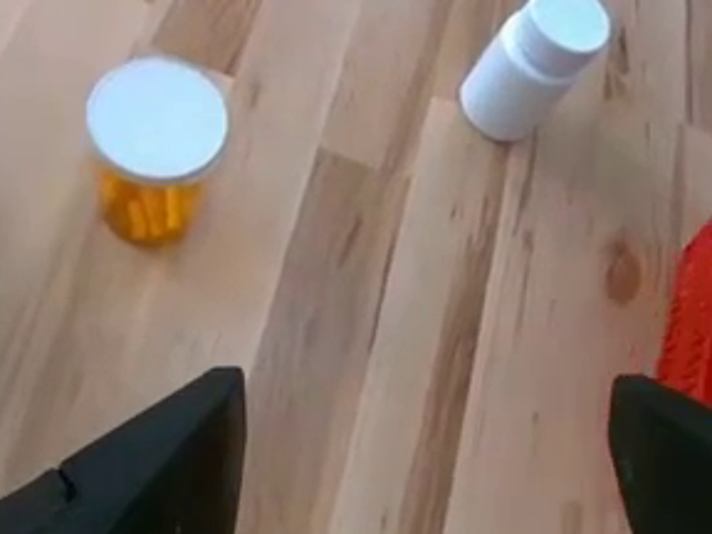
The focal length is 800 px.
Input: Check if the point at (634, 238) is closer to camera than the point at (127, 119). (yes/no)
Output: no
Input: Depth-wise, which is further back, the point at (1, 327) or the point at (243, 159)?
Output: the point at (243, 159)
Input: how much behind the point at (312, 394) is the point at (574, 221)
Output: about 6.5 centimetres
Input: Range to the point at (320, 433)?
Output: about 30.5 centimetres
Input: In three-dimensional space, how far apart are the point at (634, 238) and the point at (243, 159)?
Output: about 18.8 centimetres
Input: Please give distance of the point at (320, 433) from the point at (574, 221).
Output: about 16.0 centimetres
